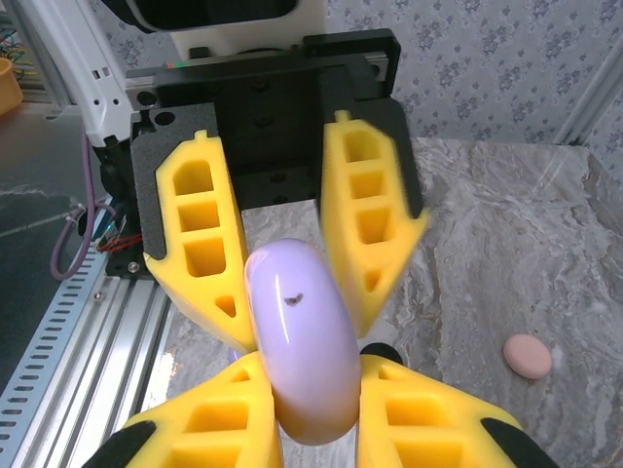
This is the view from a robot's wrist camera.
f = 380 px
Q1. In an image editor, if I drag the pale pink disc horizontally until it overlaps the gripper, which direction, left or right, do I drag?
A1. left

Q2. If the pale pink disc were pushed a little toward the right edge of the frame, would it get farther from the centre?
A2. yes

